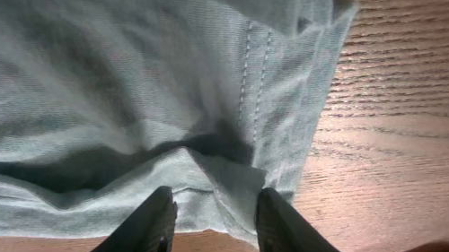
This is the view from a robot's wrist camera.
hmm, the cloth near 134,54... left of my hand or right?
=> Left.
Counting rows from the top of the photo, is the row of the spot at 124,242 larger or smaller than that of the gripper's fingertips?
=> Larger.
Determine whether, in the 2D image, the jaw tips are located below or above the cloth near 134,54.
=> Below.
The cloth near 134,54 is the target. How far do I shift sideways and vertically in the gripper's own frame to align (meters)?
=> Left: 0.024 m and up: 0.046 m.
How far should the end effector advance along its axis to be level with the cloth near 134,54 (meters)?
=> 0.012 m.
